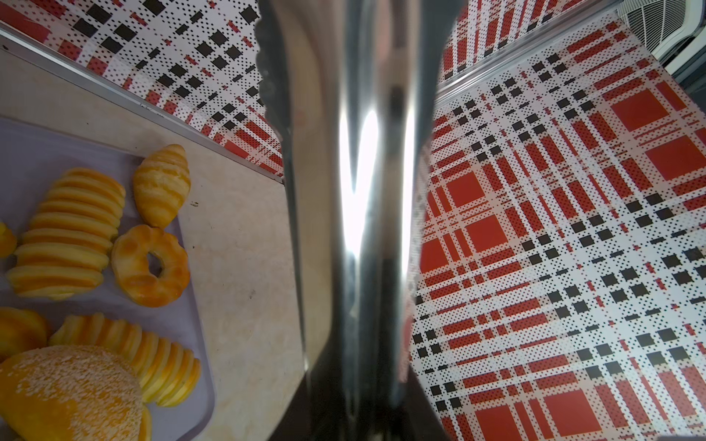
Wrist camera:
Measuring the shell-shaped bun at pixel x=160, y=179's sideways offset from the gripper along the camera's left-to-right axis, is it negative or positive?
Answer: negative
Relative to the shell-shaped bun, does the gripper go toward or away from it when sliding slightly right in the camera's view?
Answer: away from
